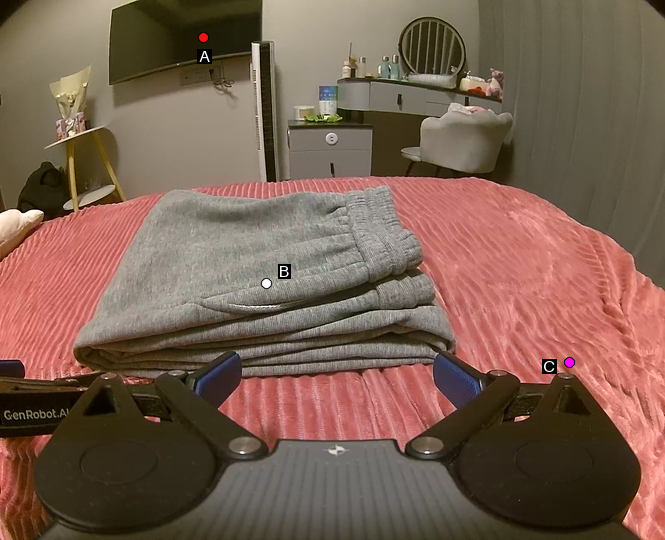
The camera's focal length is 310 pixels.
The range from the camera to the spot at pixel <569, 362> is 23.6 cm.
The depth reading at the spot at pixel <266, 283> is 23.9 cm.
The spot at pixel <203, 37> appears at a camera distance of 127.9 cm.
